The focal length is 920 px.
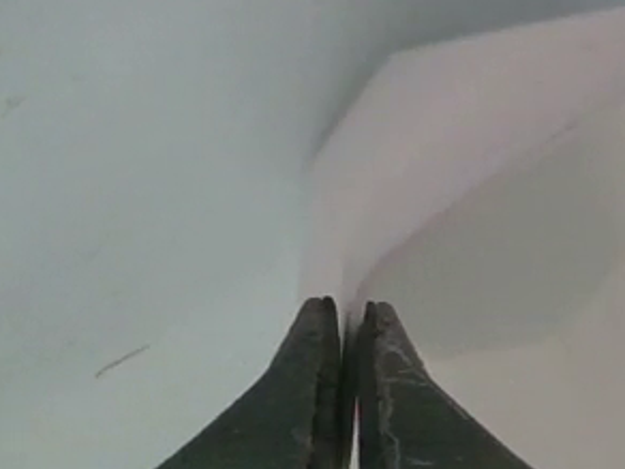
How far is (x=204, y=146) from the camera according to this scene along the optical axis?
1.335ft

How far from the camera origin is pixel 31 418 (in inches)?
15.73

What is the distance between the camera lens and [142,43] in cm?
39.2

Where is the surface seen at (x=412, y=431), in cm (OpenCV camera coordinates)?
(1.0, 1.9, 9.1)

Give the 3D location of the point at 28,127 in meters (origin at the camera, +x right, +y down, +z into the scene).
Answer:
(-0.116, -0.044, 0.382)

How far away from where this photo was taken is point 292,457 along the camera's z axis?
0.086 metres

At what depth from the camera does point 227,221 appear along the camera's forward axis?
41.5 cm

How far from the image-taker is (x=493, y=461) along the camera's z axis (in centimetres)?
8.4

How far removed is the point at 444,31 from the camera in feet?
1.431

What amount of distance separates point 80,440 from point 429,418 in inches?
13.38

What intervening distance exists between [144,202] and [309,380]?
305 millimetres

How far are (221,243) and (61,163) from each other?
0.077 m

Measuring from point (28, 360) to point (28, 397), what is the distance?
1.6 centimetres

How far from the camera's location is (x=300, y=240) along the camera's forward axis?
1.403 feet

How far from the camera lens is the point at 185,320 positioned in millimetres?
415

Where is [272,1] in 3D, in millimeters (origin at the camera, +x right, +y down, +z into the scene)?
(-17, -104, 407)
